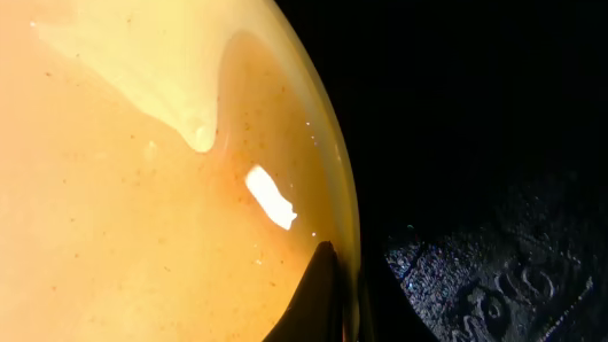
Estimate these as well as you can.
In the wrist camera view, aligning the jaws with the plate at (x=114, y=160) takes a move of 6.0cm to the left and 2.3cm up.
Depth-wise, along the approach, the tray at (x=525, y=101) lies in front of the fingers by 1.0cm.
The tray at (x=525, y=101) is positioned to the gripper's right.
The depth of the plate at (x=114, y=160) is 10.0cm.
To be aimed dead at the tray at (x=525, y=101), I should move in my camera view up.
